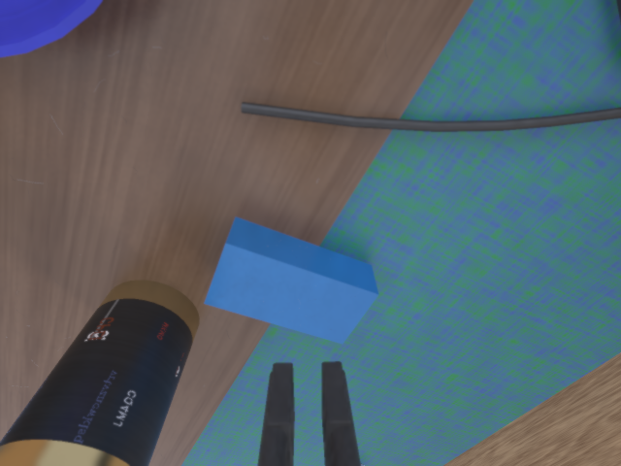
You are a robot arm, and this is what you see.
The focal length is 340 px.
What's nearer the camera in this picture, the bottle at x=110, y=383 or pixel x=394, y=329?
The bottle at x=110, y=383
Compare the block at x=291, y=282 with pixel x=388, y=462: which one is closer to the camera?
The block at x=291, y=282
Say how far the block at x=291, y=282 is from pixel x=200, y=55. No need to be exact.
10 cm
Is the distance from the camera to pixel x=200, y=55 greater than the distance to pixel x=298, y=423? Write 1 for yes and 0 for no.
0
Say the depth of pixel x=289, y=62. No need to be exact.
13 cm
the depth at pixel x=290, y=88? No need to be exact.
14 cm
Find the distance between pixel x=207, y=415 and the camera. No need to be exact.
27 cm
